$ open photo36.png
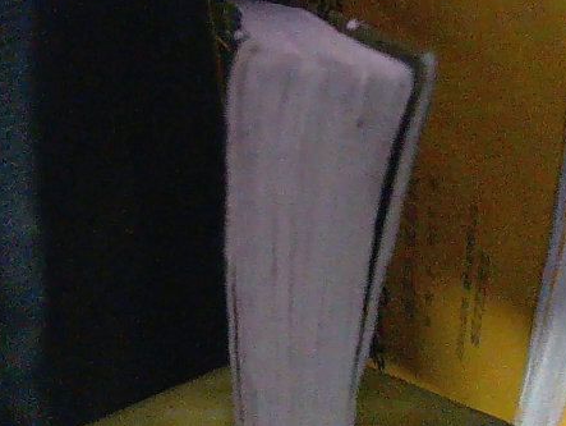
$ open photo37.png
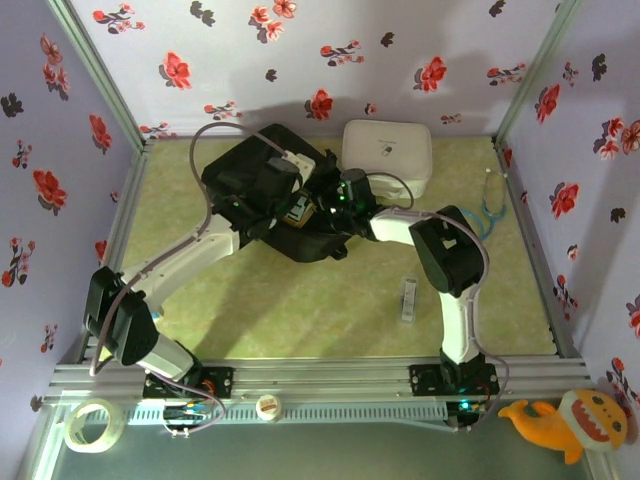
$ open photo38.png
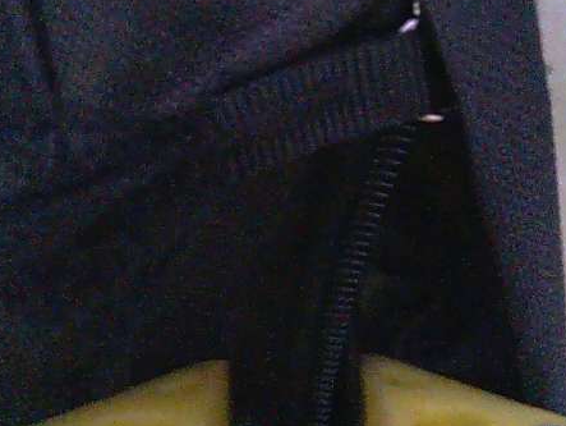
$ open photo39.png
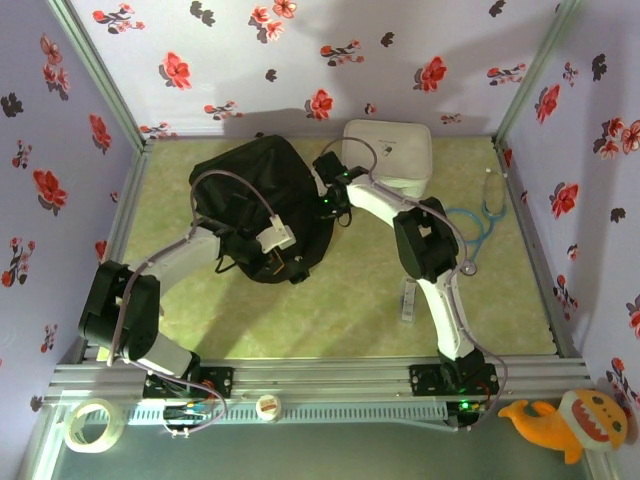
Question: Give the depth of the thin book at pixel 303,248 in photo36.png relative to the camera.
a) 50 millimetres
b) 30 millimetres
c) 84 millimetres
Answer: a)

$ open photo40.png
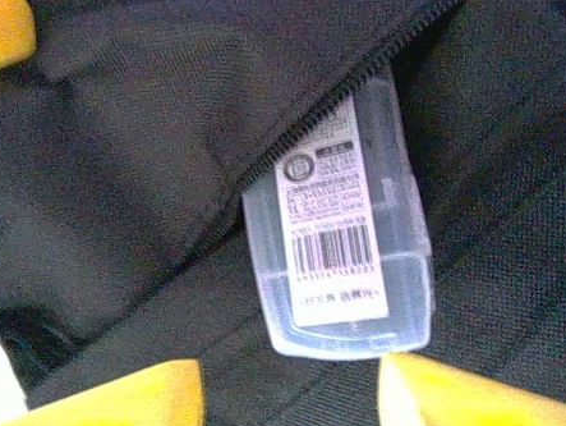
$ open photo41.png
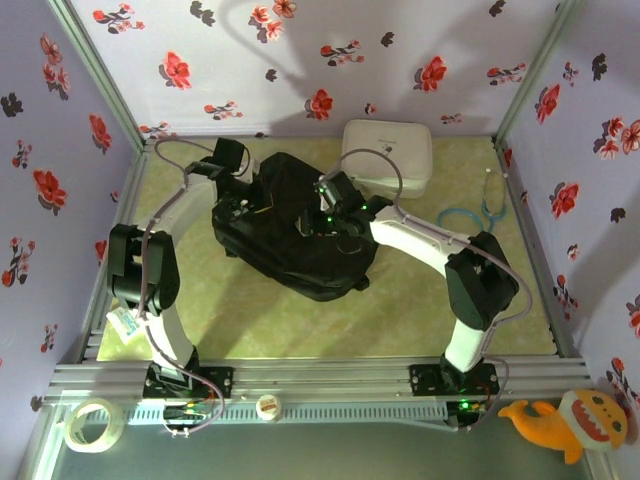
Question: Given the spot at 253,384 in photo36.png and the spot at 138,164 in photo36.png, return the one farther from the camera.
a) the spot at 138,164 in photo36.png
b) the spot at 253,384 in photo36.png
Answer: a)

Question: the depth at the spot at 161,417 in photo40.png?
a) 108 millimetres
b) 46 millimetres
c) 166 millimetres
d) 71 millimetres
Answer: d)

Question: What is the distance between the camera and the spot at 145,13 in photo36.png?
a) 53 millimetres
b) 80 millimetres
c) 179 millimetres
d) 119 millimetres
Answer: d)

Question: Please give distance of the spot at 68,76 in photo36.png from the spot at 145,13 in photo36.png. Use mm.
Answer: 24 millimetres

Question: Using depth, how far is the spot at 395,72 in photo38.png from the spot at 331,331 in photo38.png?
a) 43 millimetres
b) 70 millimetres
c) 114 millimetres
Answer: a)

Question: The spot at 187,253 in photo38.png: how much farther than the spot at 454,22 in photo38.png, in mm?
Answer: 20 millimetres

